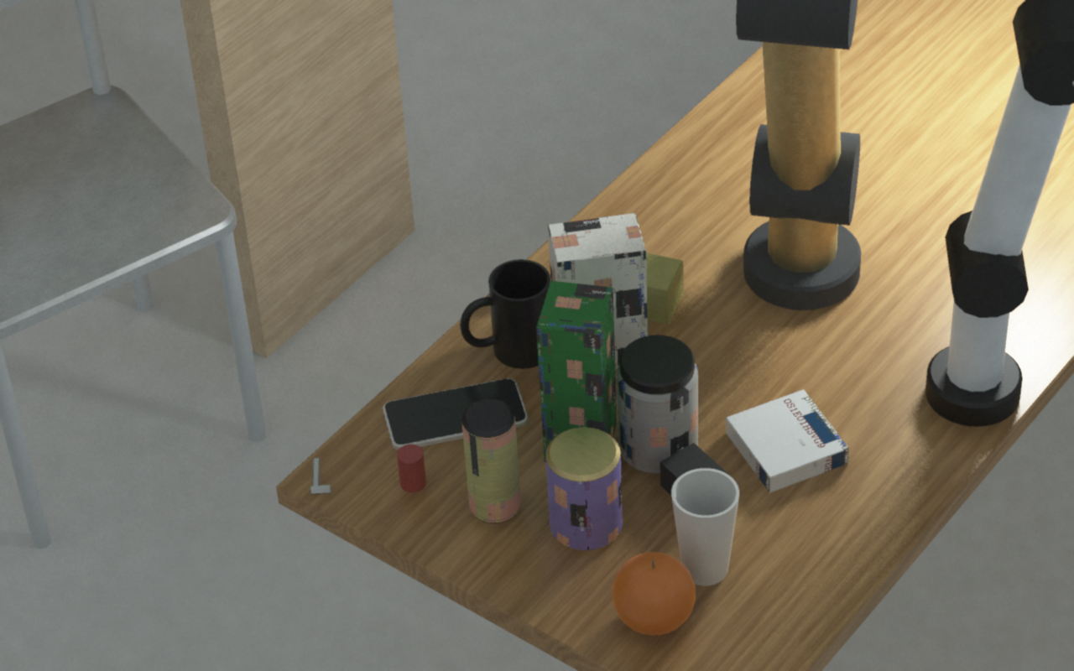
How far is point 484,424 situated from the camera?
2.53 meters

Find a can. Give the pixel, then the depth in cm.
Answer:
(584, 488), 251.2 cm

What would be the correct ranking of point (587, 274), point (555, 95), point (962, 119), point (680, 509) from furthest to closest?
point (555, 95) > point (962, 119) > point (587, 274) > point (680, 509)

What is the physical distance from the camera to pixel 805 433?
265.4 centimetres

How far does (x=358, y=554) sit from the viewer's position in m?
3.86

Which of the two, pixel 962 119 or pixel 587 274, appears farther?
pixel 962 119

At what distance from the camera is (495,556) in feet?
8.46

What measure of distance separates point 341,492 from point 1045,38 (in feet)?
2.81

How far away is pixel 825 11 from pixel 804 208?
0.37 m

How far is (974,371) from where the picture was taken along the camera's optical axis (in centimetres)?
265.2

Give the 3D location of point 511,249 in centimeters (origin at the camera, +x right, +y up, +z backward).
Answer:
(-4.4, 14.7, -435.6)

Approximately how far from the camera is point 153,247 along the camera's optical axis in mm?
3698

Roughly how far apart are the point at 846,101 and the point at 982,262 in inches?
23.57

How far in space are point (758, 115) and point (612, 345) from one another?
56.5 cm

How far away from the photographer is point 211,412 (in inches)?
161.42

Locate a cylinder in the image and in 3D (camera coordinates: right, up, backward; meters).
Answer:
(411, 468), at (-0.129, -0.137, -2.623)

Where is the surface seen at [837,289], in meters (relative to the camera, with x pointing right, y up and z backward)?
(0.331, 0.050, -2.812)

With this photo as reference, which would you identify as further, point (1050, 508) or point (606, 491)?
point (1050, 508)

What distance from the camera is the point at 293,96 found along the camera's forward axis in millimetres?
3951
